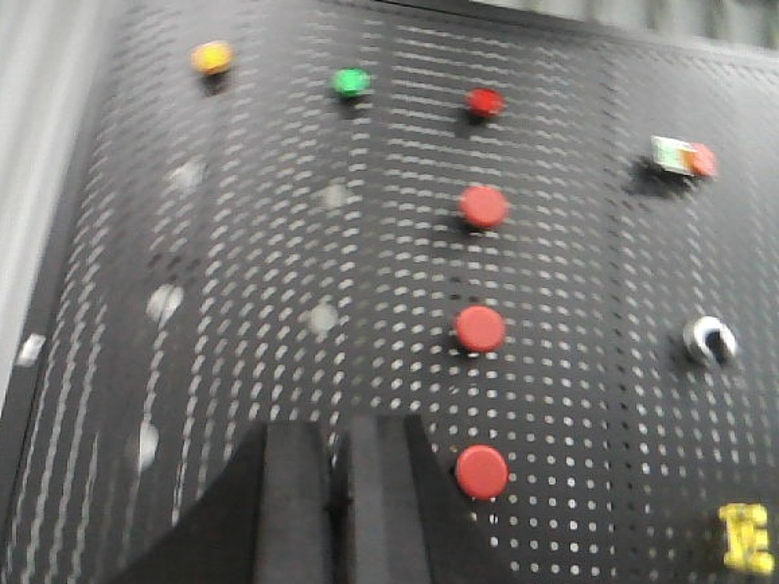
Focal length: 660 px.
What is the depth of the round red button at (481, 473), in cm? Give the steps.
Physical size ≈ 3.7 cm
Opposite edges: (481, 446), (481, 498)
Size in the image = 498 - 446 = 52 px
Distance = focal length · physical size / size in the image = 660 · 3.7 / 52 = 47.0 cm
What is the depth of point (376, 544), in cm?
8.1
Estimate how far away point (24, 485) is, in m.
0.470
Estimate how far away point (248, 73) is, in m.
0.610
